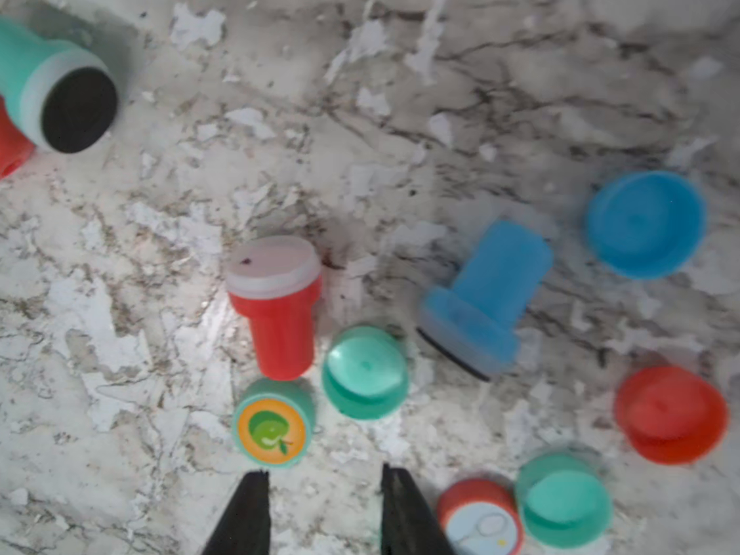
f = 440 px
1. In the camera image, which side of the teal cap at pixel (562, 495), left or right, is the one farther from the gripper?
right
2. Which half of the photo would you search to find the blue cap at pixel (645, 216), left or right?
right
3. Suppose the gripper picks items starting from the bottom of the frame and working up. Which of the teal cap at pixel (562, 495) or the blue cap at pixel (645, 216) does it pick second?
the blue cap
